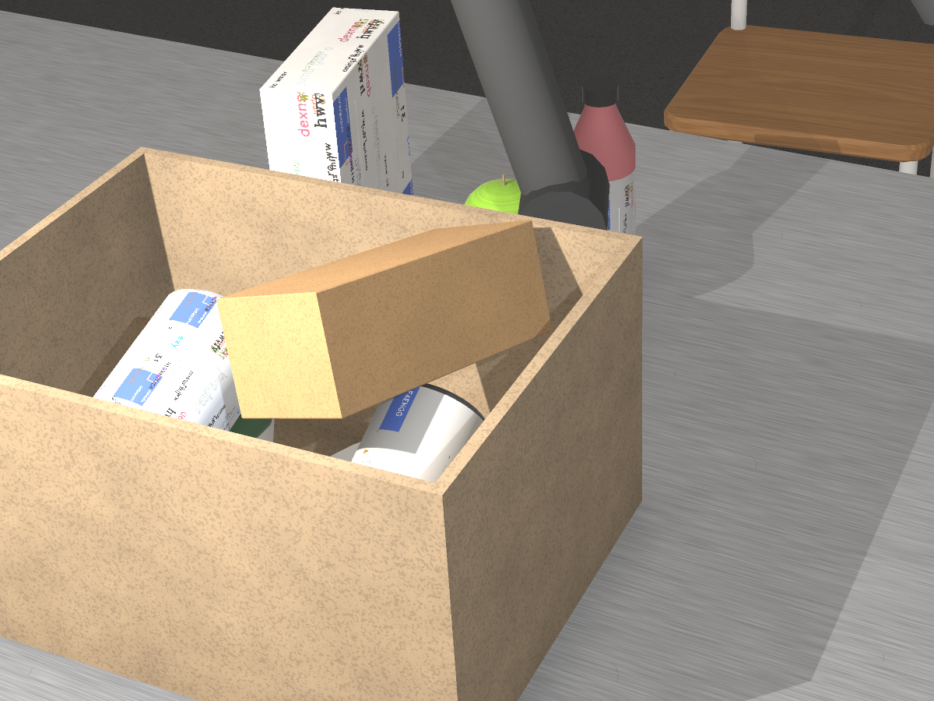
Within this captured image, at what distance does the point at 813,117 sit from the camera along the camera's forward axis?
2859 mm

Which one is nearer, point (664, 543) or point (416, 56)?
point (664, 543)

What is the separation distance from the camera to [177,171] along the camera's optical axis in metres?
1.298

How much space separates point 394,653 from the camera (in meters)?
1.017

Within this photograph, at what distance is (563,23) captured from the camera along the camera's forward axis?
4.433 meters

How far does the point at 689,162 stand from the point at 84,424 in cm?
85.4

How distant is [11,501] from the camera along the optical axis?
110.4cm

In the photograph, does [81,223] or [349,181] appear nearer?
[81,223]

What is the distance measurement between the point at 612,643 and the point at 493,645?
0.129 metres

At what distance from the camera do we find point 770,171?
1.699m

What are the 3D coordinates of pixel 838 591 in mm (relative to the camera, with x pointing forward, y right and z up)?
(1182, 251, -163)

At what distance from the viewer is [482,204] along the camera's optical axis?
5.029 ft

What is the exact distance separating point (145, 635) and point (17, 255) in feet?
0.909

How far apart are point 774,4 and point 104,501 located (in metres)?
3.681

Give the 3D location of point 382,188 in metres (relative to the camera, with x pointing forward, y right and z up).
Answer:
(1.546, -0.075, 0.143)

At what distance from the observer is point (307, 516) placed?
3.246 ft
